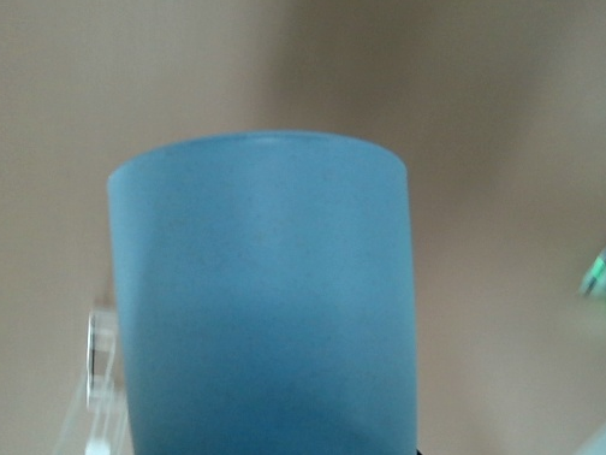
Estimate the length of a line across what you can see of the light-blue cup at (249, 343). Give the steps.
Physical size ≈ 6.6 cm
Opposite edges: (124, 350), (414, 334)
Apparent size = √((414 − 124)² + (350 − 334)²) = 290 px
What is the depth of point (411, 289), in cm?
11.4
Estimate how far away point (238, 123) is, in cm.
40.4
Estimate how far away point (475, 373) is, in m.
0.658
